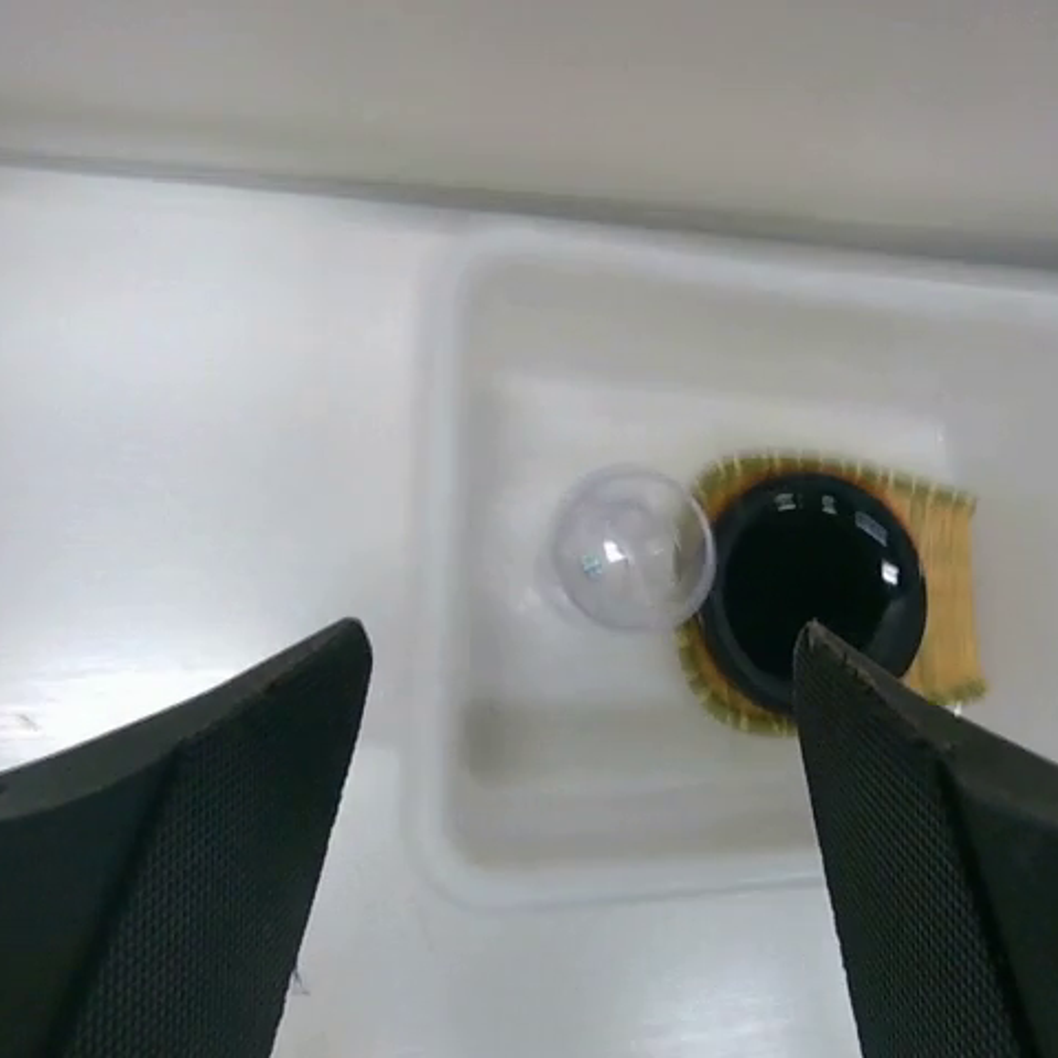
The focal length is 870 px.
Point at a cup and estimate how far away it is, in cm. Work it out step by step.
Location: (633, 549)
Edges: (549, 548), (713, 548)
Size in pixels = 713 - 549 = 164 px
Physical size ≈ 9.5 cm
Depth = focal length · physical size / size in pixels = 870 · 9.5 / 164 = 50.4 cm
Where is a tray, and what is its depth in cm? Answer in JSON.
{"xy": [1043, 591], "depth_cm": 52.6}
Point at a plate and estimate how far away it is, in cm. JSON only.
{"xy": [814, 578], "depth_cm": 51.3}
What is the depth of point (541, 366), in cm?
51.1
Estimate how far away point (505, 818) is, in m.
0.481
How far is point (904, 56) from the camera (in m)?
0.437
